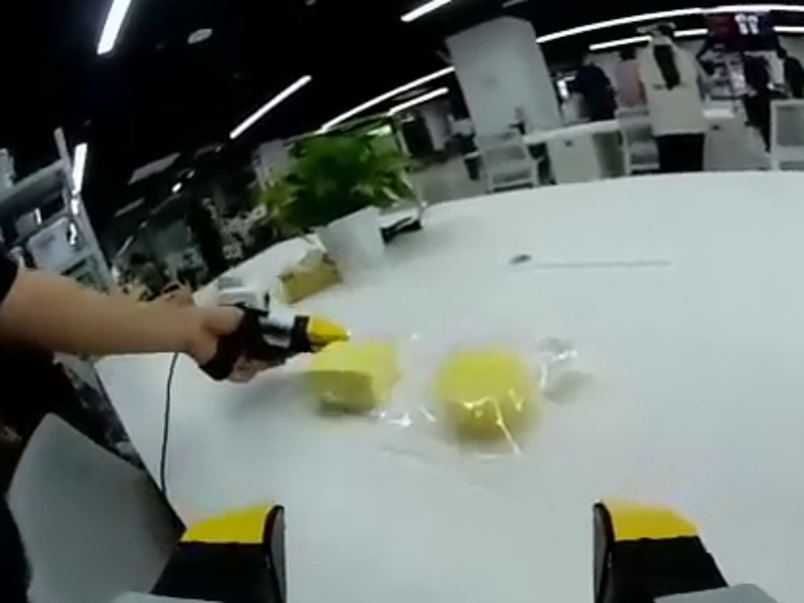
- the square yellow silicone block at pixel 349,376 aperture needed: 4 inches.
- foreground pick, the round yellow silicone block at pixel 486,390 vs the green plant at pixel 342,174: The round yellow silicone block.
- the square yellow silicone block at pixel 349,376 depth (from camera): 16 inches.
